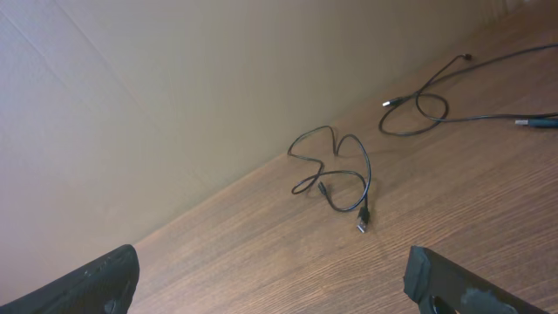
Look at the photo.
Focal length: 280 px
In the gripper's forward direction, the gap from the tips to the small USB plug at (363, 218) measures 0.205 m.
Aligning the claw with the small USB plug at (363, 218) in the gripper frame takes 0.102 m right and 0.137 m down.
